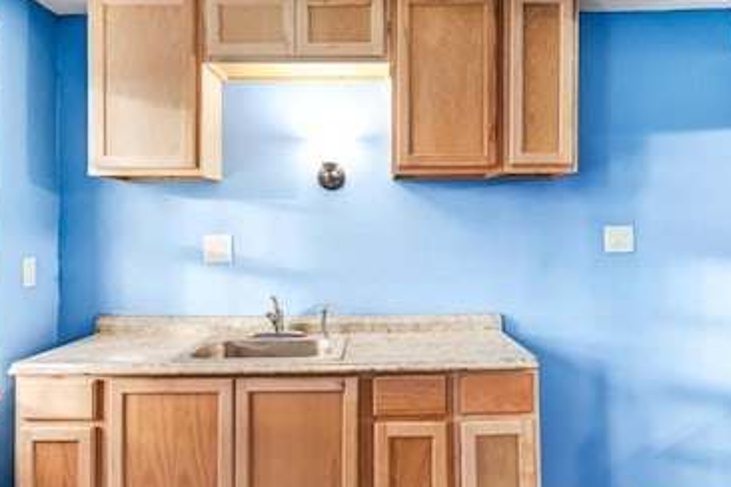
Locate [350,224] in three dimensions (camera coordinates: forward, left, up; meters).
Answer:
(3.08, 0.06, 0.08)

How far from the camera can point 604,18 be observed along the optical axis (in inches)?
120

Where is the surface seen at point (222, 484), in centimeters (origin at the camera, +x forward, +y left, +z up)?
(238, 48, -81)

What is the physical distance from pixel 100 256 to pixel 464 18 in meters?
1.85

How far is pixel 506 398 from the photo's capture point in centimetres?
239

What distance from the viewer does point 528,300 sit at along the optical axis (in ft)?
10.1

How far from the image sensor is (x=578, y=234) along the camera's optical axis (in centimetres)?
307

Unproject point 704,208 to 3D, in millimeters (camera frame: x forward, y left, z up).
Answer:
(3045, -1496, 155)

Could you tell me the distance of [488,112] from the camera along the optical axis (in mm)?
2713

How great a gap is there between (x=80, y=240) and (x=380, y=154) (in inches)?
53.7

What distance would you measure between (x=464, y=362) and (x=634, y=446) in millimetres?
1181

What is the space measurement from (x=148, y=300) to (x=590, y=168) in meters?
2.02

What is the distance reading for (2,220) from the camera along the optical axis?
2682mm

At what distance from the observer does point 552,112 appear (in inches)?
107

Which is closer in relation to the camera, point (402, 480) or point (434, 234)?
point (402, 480)

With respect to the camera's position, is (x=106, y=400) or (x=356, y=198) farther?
(x=356, y=198)

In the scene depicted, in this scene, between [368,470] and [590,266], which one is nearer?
[368,470]

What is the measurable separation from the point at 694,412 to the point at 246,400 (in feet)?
6.48

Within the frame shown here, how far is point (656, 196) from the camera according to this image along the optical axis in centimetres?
305

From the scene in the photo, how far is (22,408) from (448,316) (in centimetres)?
167

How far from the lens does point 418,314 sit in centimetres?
307
